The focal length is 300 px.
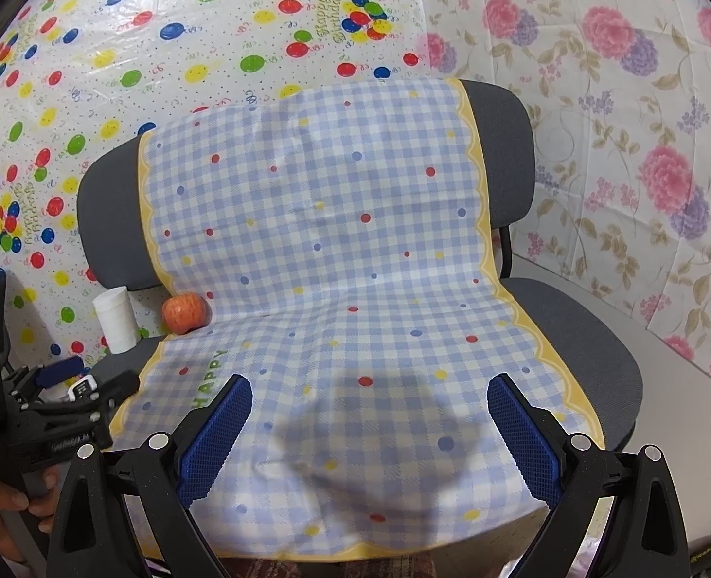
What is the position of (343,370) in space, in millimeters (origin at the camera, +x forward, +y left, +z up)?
(332, 14, -92)

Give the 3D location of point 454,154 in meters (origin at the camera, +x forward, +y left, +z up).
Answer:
(0.436, -0.159, 0.220)

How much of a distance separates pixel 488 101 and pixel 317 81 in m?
0.39

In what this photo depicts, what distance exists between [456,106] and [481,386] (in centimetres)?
43.2

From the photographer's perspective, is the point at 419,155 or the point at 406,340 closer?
the point at 406,340

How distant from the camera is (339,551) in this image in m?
0.21

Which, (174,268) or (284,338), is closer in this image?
(284,338)

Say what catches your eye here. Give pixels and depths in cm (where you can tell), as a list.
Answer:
- blue-and-white checked cloth [326,265]: 49.1 cm
- white paper cup [115,319]: 40.4 cm
- grey chair [583,347]: 29.8 cm
- red-orange apple [185,313]: 44.2 cm
- pale floor [680,401]

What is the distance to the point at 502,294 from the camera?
0.44m

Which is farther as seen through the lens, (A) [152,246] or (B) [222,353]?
(A) [152,246]

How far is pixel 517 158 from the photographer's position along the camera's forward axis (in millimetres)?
432

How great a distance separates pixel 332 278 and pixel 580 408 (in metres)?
0.41

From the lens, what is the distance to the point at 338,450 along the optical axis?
9.39 inches

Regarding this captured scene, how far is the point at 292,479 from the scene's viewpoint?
0.717 ft

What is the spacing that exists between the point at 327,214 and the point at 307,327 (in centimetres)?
17.5

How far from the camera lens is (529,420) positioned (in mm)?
74

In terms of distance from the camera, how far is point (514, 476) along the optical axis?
199 mm

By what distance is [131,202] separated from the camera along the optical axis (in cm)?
40.3
